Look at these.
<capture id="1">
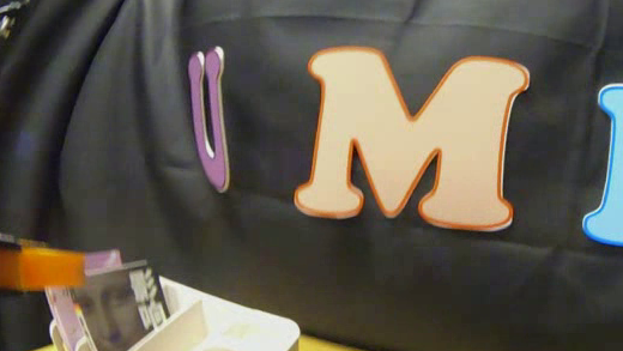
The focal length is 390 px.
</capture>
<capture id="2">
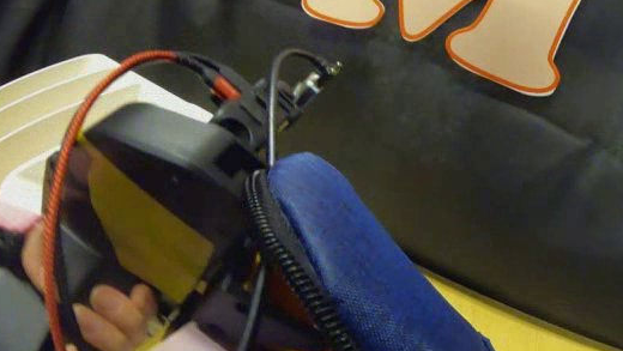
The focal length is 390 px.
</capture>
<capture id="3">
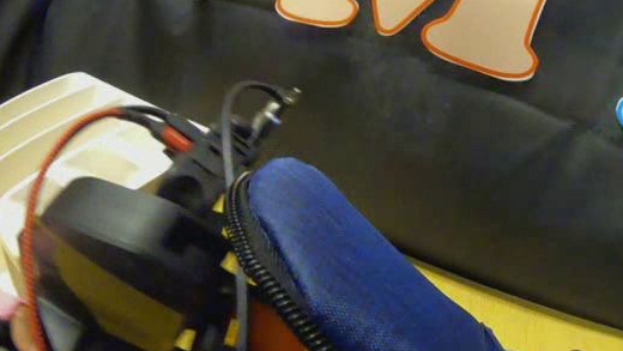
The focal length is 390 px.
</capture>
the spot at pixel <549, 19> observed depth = 36.5 cm
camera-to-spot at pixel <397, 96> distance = 48.9 cm
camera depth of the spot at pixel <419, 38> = 45.1 cm
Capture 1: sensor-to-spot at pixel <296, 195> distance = 69.1 cm
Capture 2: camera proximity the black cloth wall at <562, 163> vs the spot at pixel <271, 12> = the black cloth wall at <562, 163>
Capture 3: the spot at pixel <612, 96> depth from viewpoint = 35.1 cm
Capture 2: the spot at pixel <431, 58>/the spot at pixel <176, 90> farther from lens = the spot at pixel <176, 90>
